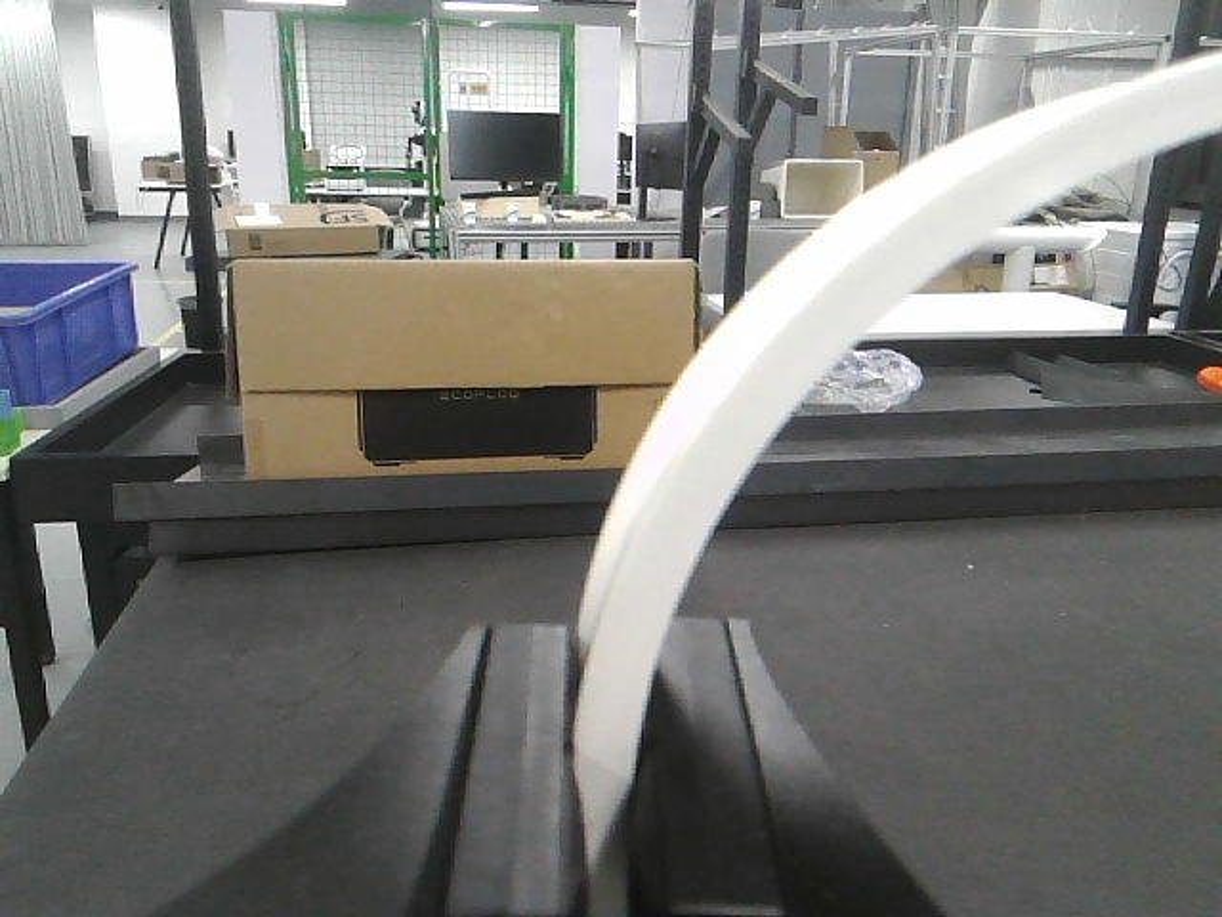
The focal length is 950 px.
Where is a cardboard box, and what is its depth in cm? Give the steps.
Pixel: (461, 365)
Edges: (464, 260), (464, 470)
Apparent size = 470 - 260 = 210 px
Real size ~ 21.0 cm
Distance = focal length * real size / apparent size = 950 * 21.0 / 210 = 95.0 cm
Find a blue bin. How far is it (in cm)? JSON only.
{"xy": [58, 325], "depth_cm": 142.2}
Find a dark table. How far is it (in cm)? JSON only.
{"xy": [993, 669], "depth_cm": 76.5}
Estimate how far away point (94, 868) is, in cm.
55.4
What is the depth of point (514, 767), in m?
0.08
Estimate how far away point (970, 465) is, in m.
1.01
